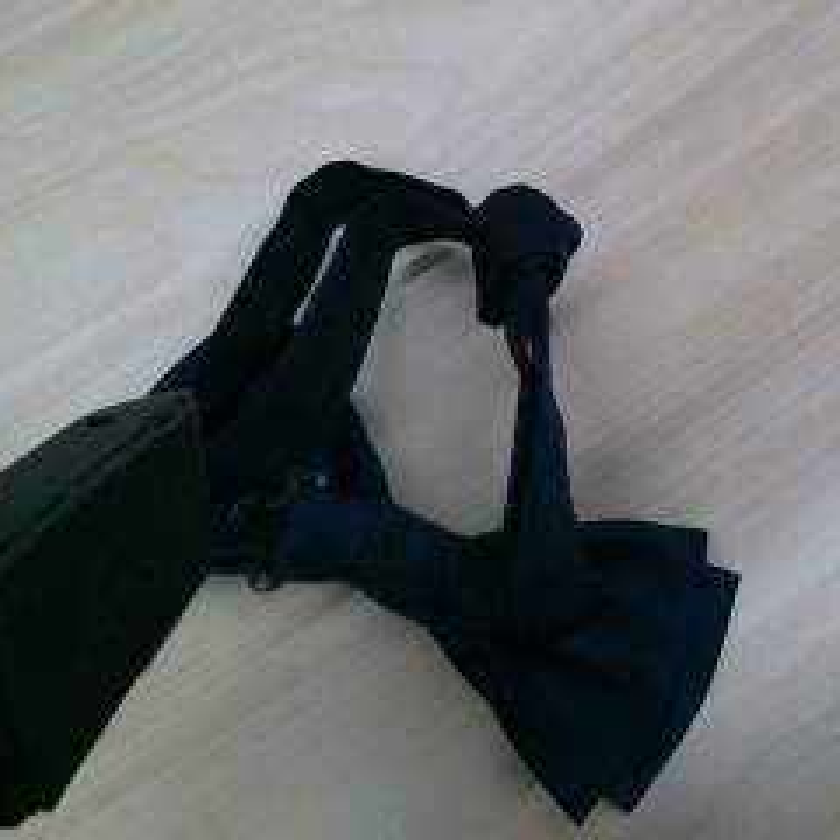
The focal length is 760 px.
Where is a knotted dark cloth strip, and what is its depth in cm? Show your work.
Location: (572, 607)
Endpoints: (244, 285), (727, 626)
Apparent size = √((727 − 244)² + (626 − 285)²) = 591 px
Physical size ≈ 11.1 cm
Depth = focal length × physical size / apparent size = 760 × 11.1 / 591 = 14.3 cm
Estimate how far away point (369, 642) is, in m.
0.145
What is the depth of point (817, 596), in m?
0.149
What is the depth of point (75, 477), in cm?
7.0
